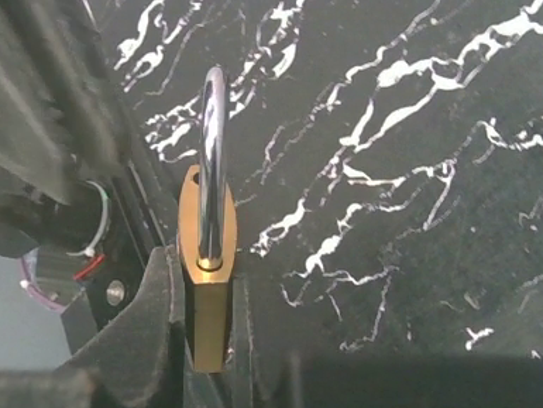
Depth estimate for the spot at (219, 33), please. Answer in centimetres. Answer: ~48.3cm.
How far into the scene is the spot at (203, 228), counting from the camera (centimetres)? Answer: ~12.7cm.
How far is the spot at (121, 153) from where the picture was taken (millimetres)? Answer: ~127mm.
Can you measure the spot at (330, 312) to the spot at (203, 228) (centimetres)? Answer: ~25.3cm.
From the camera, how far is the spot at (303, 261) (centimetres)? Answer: ~38.8cm.
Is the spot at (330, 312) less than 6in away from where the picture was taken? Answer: No.
